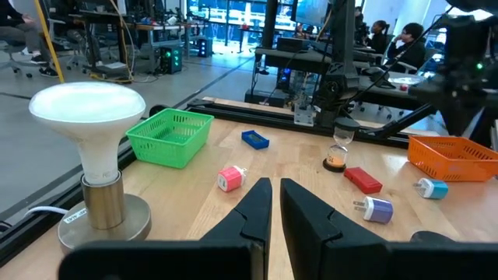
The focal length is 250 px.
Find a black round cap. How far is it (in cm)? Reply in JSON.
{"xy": [346, 124], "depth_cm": 46.0}
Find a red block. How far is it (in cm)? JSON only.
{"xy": [367, 183], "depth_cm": 43.4}
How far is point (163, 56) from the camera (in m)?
3.907
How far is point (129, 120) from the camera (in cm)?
23.3
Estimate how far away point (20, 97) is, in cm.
286.6
